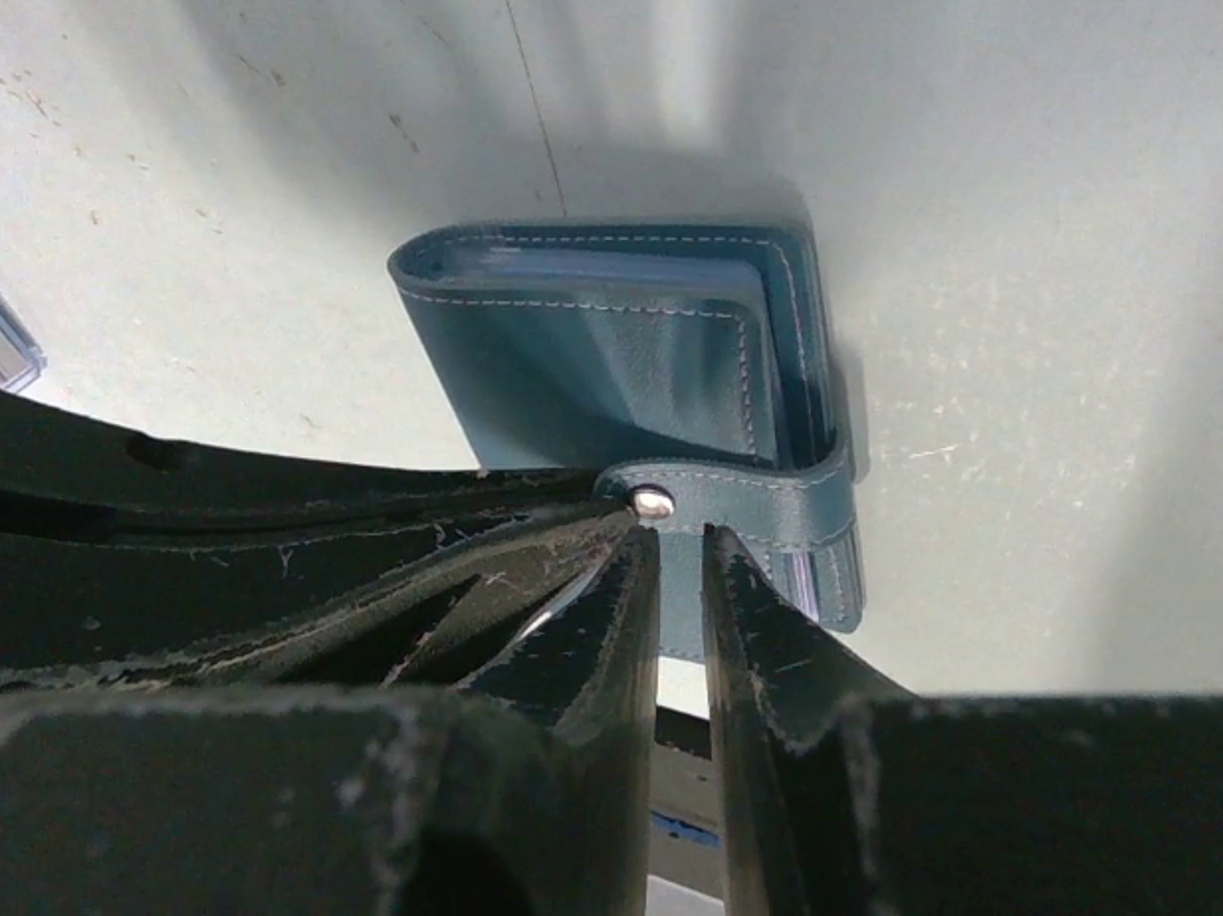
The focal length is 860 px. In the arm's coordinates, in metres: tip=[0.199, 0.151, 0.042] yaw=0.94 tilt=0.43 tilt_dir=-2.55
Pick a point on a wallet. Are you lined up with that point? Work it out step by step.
Wallet: at (625, 340)
Going straight down, the gripper lands at: (705, 498)
Offset right in the image ≈ -0.015 m
Offset up in the image ≈ 0.030 m
Image right, in the arm's axes = (cos(yaw), sin(yaw)) = (cos(0.94), sin(0.94)) = (0.590, 0.808)
Image up, in the arm's axes = (-sin(yaw), cos(yaw)) = (-0.808, 0.590)
Move = offset right × image right + offset up × image up = -0.015 × (0.590, 0.808) + 0.030 × (-0.808, 0.590) = (-0.033, 0.006) m
Target = tip + move = (0.199, 0.151) + (-0.033, 0.006) = (0.166, 0.157) m
Length of the move = √((-0.033)² + 0.006²) = 0.034 m
Lined up (within 0.02 m)? 0.034 ≥ 0.02, so no
